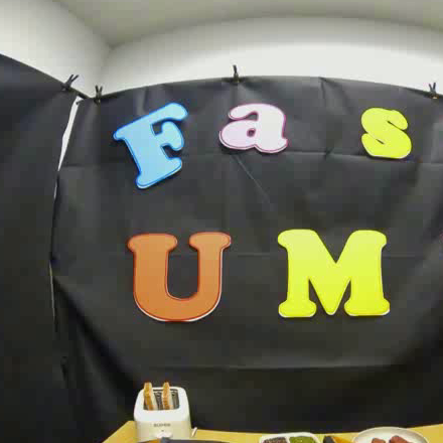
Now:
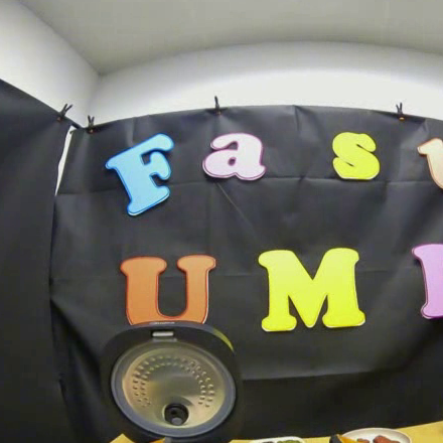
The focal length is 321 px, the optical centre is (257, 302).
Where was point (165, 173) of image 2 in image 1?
[178, 144]
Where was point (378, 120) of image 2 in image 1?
[410, 97]
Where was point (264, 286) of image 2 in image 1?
[282, 268]
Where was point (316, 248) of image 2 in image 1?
[341, 228]
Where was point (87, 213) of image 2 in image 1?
[92, 187]
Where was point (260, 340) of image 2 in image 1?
[276, 327]
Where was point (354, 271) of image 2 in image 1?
[381, 255]
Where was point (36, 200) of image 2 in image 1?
[38, 175]
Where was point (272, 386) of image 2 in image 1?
[287, 376]
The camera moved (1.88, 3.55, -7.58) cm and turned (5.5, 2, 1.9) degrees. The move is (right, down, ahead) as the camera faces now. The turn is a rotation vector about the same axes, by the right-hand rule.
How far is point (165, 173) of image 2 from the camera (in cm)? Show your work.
In image 1: (178, 144)
Lens distortion: too large to triangulate
Depth by eye ≈ 103.6 cm
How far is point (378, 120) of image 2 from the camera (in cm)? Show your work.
In image 1: (410, 97)
Lens distortion: too large to triangulate
Depth by eye ≈ 99.6 cm
